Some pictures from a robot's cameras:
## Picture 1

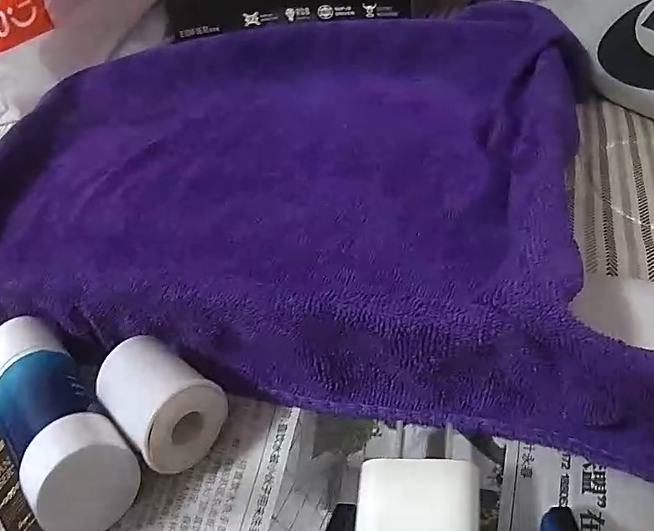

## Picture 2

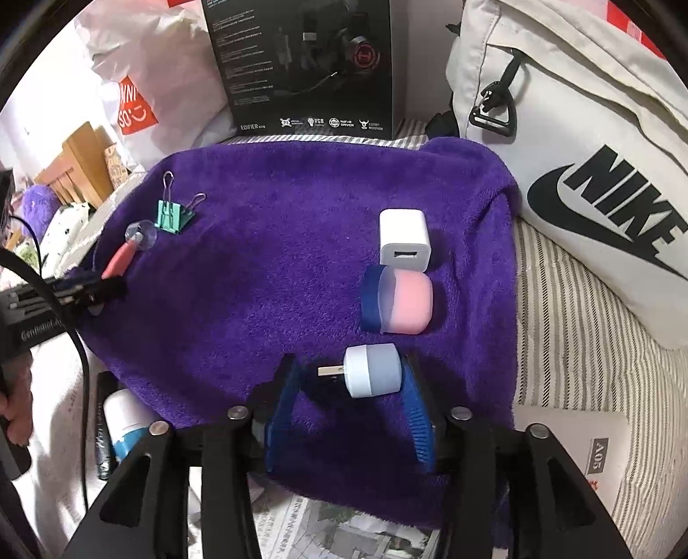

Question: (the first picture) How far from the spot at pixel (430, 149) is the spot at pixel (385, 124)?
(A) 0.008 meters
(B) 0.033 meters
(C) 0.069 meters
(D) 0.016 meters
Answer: B

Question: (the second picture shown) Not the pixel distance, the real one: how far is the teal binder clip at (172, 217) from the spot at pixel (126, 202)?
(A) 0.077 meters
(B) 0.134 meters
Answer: A

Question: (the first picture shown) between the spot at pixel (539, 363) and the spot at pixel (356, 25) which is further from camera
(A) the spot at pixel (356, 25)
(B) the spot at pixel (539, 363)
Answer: A

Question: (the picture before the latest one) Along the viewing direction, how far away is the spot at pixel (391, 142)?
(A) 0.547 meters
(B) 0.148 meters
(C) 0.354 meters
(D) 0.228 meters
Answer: D

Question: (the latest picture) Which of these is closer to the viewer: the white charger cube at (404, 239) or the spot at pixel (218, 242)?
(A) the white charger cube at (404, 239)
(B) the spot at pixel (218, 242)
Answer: A

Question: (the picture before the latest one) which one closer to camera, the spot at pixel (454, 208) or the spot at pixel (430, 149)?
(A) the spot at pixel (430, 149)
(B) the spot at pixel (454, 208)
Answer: B

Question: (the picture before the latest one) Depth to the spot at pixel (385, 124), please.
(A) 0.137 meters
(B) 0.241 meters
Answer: B

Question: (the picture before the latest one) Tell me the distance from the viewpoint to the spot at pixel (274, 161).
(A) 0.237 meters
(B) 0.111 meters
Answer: A

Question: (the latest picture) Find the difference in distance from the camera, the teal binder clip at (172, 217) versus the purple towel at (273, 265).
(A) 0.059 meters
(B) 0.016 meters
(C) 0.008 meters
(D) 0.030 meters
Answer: D

